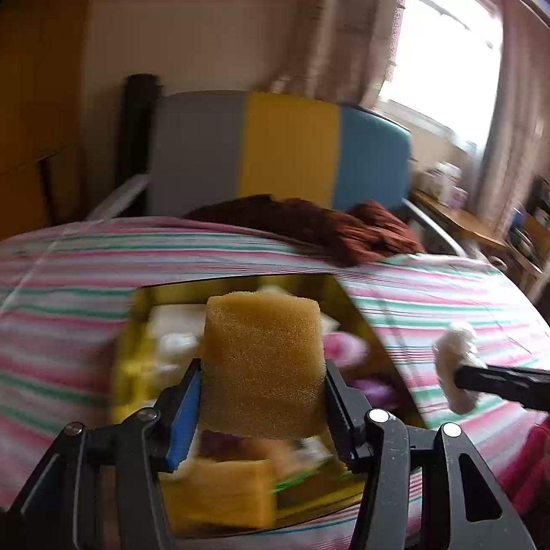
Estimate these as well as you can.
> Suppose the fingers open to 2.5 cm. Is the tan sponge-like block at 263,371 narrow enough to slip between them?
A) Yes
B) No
B) No
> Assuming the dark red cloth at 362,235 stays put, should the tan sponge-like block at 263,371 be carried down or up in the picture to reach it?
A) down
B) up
B) up
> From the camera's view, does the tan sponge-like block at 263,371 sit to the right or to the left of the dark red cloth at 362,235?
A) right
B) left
B) left
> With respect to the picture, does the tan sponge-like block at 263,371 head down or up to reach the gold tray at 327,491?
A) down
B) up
A) down
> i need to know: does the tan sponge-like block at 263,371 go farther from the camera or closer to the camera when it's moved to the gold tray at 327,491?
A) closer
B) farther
B) farther
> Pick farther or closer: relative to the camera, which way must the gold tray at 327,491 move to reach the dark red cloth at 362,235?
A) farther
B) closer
A) farther
